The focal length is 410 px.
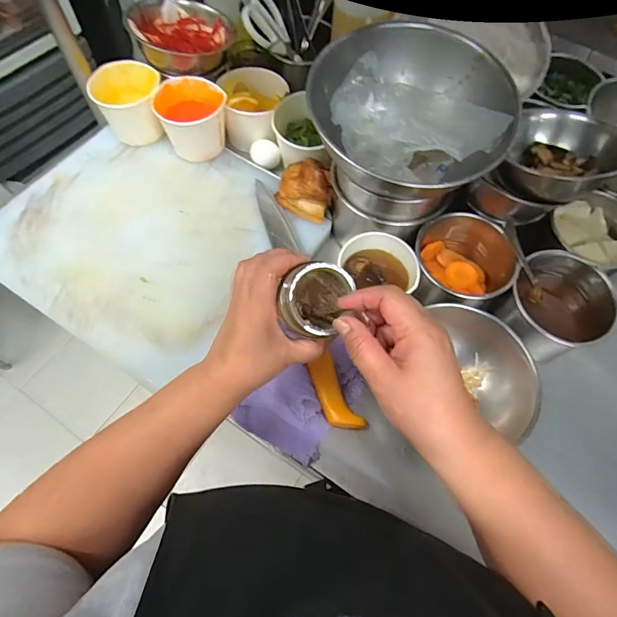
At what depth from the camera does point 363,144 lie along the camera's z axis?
429 millimetres

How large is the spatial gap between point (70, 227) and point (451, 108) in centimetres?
50.3

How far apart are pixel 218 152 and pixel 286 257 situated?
35.3cm

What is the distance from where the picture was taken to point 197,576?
0.697 feet

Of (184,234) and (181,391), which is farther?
(184,234)

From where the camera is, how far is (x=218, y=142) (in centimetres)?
60.2

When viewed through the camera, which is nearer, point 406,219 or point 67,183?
point 406,219

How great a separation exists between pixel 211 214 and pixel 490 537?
48.8 cm

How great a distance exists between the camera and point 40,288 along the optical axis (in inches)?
20.16

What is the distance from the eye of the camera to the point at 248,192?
0.590 metres

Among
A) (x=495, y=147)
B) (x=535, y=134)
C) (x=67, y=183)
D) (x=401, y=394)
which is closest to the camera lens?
(x=401, y=394)

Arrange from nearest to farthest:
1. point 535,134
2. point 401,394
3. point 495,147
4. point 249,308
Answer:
point 401,394 → point 249,308 → point 495,147 → point 535,134

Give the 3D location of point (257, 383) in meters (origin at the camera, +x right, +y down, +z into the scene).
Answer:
(-0.044, 0.066, 0.357)

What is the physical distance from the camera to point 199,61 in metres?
0.588

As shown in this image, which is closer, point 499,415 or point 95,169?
point 499,415

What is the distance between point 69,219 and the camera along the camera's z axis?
565 millimetres

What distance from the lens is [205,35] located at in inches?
25.16

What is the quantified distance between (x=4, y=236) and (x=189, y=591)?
53.9 centimetres

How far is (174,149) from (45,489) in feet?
1.599

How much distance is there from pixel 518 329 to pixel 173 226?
0.467m

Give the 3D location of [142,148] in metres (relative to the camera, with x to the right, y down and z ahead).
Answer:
(-0.252, -0.241, 0.618)

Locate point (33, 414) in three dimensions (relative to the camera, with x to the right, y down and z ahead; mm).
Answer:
(-880, 341, 1308)

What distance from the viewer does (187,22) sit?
2.063 feet
